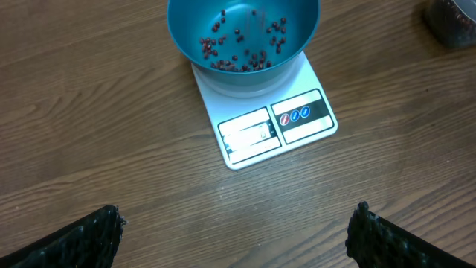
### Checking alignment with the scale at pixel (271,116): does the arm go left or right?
right

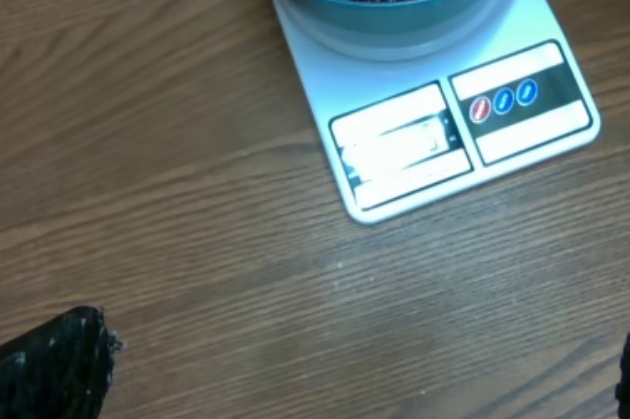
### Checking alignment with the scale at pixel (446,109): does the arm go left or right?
right

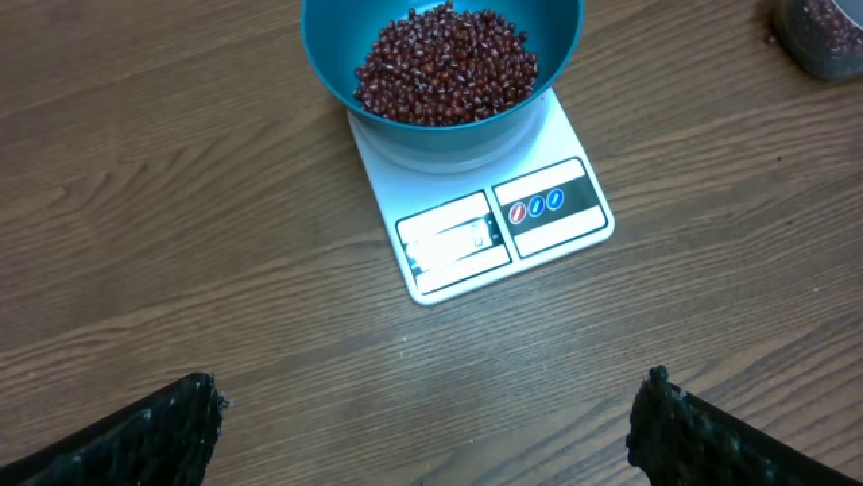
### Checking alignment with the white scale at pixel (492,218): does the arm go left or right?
right

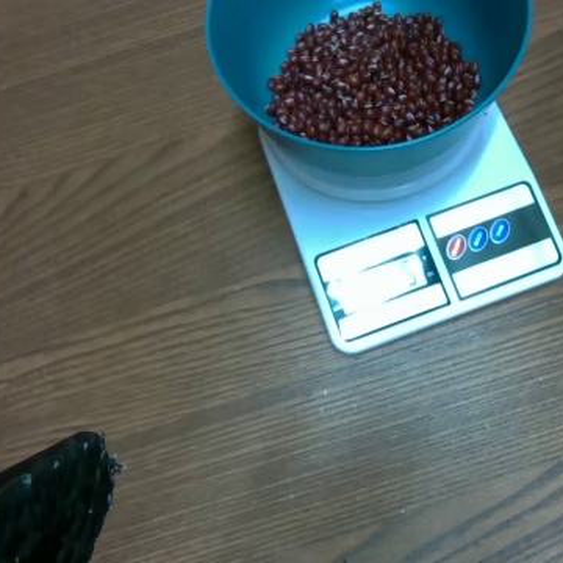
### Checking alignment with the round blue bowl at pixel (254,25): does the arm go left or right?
left

